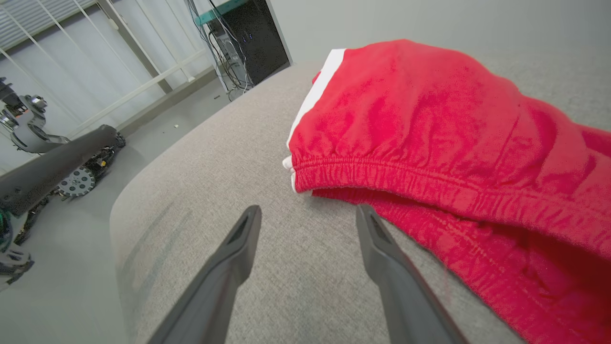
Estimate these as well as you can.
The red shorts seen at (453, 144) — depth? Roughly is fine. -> Looking through the camera, the red shorts seen at (453, 144) is about 11 centimetres away.
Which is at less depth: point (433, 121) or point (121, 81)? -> Weighing point (433, 121) against point (121, 81) for camera distance, the nearer is point (433, 121).
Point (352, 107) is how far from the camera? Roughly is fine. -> The range from the camera to point (352, 107) is 15 centimetres.
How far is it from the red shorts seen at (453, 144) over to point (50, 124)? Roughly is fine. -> From the red shorts seen at (453, 144) to point (50, 124) it is 212 centimetres.
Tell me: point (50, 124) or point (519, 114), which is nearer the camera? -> When point (50, 124) and point (519, 114) are compared by distance to the camera, the closer is point (519, 114).
